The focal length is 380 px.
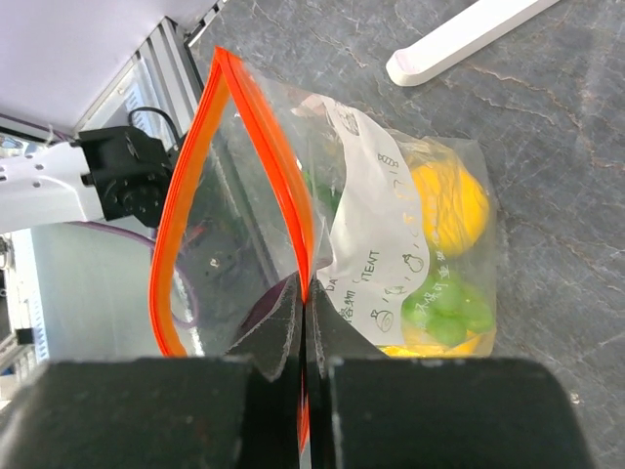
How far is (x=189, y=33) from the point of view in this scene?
0.574m

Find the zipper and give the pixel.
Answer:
(170, 217)

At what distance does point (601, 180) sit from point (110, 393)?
0.333 meters

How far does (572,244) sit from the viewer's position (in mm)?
276

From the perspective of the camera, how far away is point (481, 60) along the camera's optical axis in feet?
1.065

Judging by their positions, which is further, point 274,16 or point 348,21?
point 274,16

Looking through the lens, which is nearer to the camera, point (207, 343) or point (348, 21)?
point (348, 21)

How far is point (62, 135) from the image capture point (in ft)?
2.208

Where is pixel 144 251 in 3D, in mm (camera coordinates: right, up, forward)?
(-237, -23, 542)

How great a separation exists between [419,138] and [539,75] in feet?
0.336

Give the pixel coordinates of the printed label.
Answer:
(371, 264)

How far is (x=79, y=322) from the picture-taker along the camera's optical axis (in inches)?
23.97

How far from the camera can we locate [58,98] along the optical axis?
62.6 centimetres

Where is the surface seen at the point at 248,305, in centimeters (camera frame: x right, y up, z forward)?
(-7.0, -7.8, 42.8)

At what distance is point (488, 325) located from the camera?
0.925ft

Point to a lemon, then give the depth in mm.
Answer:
[451, 205], 276 mm

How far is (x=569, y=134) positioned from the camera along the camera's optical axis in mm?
285

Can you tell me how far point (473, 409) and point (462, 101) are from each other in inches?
13.65

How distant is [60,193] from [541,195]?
39.9cm

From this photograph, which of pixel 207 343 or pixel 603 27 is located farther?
pixel 207 343
